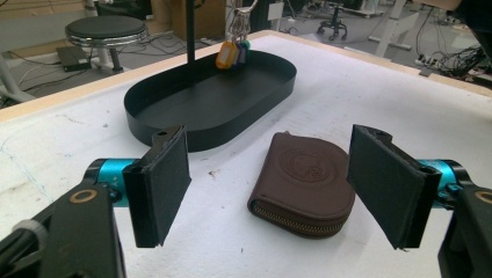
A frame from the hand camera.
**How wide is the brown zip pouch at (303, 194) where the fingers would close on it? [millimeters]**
83

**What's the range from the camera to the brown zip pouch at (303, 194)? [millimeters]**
212

